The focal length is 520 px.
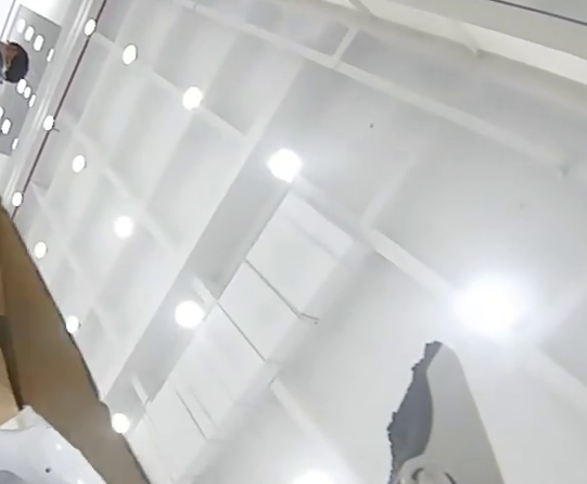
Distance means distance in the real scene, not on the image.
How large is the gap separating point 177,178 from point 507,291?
3.513 metres

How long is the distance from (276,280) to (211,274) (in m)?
0.930

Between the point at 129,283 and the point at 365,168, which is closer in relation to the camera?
the point at 365,168

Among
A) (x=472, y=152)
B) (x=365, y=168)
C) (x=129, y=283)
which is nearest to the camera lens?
(x=472, y=152)

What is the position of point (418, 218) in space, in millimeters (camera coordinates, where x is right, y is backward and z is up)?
(900, -4202, 155)

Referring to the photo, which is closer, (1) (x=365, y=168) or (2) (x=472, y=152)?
(2) (x=472, y=152)

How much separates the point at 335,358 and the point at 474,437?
430.2 centimetres

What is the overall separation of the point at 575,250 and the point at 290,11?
11.180ft

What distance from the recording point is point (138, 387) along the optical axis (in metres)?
5.499

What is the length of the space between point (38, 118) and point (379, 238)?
18.958ft

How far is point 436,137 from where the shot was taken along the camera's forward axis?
14.134ft

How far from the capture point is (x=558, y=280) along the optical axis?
355.9 cm

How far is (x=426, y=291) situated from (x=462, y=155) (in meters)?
0.991

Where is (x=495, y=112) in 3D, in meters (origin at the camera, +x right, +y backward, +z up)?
(1.359, -4.119, 0.870)

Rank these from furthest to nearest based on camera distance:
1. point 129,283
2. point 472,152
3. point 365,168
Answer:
point 129,283
point 365,168
point 472,152

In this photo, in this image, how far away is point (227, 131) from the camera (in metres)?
5.423

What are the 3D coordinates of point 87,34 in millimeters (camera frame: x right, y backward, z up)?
(-2929, -7534, 3013)

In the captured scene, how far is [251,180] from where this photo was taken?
5.122m

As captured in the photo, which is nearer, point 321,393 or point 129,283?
point 321,393

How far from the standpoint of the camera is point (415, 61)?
15.064 feet

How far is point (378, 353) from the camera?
161.94 inches

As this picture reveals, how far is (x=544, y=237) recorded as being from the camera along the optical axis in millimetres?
3691

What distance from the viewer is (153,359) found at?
5.488m
